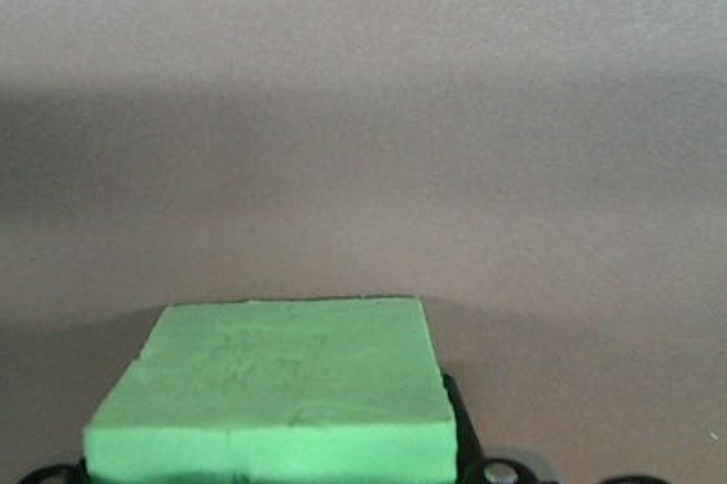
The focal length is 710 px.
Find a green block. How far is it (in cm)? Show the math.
Pixel: (274, 439)
Edge pixels: (84, 439), (455, 439)
Apparent span = 455 − 84 = 371 px
Actual span ≈ 5.7 cm
Depth = focal length × actual span ÷ apparent span = 710 × 5.7 ÷ 371 = 10.9 cm
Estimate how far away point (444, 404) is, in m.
0.11
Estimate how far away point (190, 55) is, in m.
0.16
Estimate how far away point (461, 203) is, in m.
0.16
